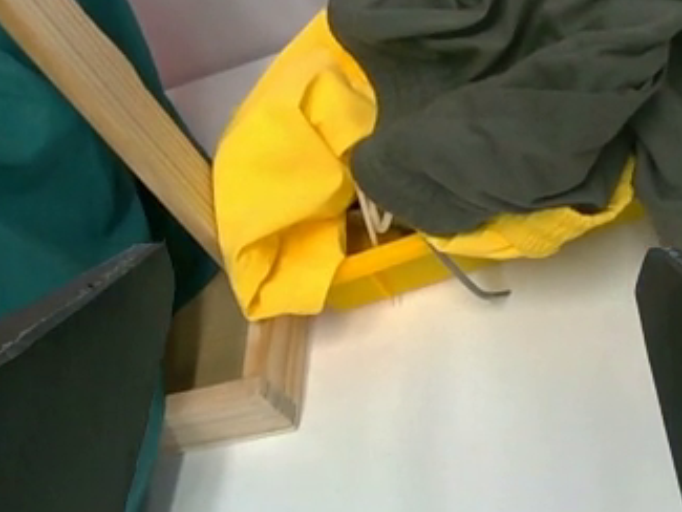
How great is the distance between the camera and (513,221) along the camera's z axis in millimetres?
435

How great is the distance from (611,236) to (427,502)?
21.0 cm

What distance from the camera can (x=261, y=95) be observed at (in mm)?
544

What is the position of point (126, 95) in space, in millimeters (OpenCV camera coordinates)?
(-128, -100, 484)

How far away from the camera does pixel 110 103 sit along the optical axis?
1.545 ft

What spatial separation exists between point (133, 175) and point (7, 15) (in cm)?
13.1

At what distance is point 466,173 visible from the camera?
415mm

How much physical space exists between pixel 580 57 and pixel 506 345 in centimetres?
21.3

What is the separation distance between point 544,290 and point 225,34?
45.7 centimetres

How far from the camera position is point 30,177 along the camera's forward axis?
0.454 m

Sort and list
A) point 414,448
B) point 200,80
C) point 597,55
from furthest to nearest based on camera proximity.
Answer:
1. point 200,80
2. point 414,448
3. point 597,55

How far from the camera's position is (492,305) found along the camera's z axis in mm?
535

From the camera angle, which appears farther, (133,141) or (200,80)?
(200,80)

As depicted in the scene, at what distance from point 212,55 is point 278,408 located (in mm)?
441

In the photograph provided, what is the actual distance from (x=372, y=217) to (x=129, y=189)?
15.7 cm

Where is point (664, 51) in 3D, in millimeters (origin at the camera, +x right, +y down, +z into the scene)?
(155, -100, 365)

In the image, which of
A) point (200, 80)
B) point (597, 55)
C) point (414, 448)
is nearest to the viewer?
point (597, 55)

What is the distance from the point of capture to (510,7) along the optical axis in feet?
1.393

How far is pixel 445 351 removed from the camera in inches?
21.17

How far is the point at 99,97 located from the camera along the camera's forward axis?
18.27 inches

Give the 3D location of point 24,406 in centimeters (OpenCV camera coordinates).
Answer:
(-3.8, 1.8, 10.0)

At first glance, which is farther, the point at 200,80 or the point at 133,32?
the point at 200,80
